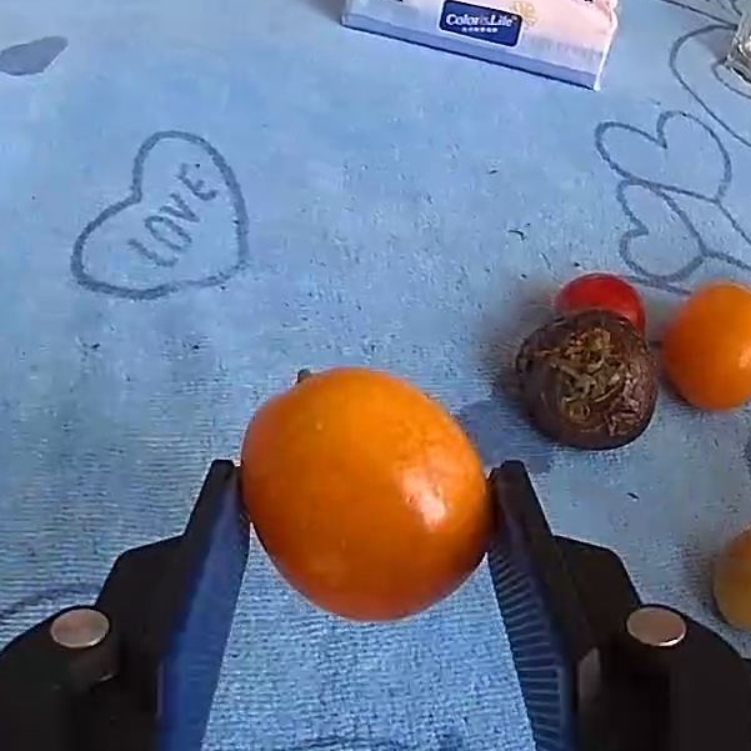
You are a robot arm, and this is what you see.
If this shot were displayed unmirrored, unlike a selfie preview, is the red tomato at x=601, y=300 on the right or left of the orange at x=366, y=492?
right

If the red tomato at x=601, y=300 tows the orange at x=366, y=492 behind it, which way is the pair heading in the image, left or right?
right

